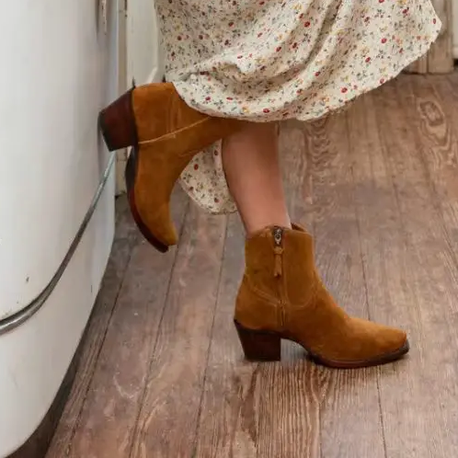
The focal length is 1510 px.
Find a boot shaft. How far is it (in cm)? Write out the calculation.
Location: (281, 265)
Edge pixels: (268, 228), (295, 306)
Size in the image = sqrt((295 - 268)**2 + (306 - 228)**2) = 83 px
Actual size ~ 12.3 cm
Depth = focal length * actual size / size in the image = 1510 * 12.3 / 83 = 223.8 cm
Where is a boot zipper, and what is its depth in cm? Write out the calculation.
Location: (280, 270)
Edge pixels: (277, 226), (282, 326)
Size in the image = sqrt((282 - 277)**2 + (326 - 226)**2) = 100 px
Actual size ~ 14.7 cm
Depth = focal length * actual size / size in the image = 1510 * 14.7 / 100 = 222.0 cm
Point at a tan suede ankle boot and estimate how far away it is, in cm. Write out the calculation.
Location: (303, 309)
Edge pixels: (247, 267), (383, 362)
Size in the image = sqrt((383 - 247)**2 + (362 - 267)**2) = 166 px
Actual size ~ 25.0 cm
Depth = focal length * actual size / size in the image = 1510 * 25.0 / 166 = 227.4 cm
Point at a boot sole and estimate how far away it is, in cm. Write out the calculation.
Location: (272, 349)
Edge pixels: (241, 342), (406, 353)
Size in the image = sqrt((406 - 241)**2 + (353 - 342)**2) = 165 px
Actual size ~ 25.3 cm
Depth = focal length * actual size / size in the image = 1510 * 25.3 / 165 = 231.5 cm
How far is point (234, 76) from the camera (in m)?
2.126
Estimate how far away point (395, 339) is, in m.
2.310
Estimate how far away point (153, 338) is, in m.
2.402
